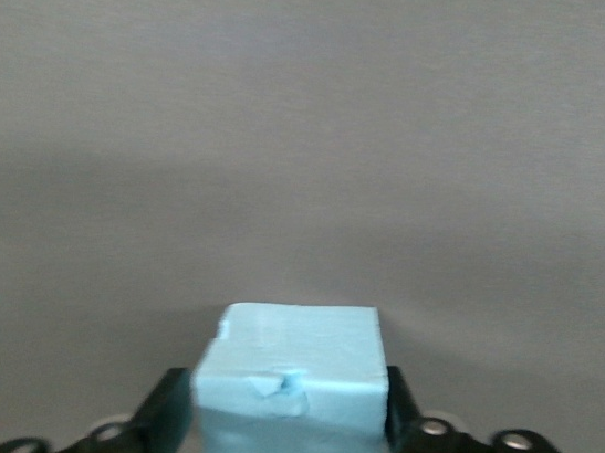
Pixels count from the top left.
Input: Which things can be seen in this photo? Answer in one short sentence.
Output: A light blue block sits between two black gripper fingers, against a plain surface.
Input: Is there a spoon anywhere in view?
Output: No, there's no spoon.
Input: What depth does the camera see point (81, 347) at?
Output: The camera is 19.4 cm from point (81, 347).
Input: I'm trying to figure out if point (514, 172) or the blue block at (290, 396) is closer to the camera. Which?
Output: The blue block at (290, 396), it seems.
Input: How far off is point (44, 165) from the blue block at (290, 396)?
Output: It's about 13.7 cm.
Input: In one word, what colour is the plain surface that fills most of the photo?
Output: Grey
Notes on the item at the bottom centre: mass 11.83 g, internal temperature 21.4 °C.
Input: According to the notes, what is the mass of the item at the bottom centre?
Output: 11.83 g
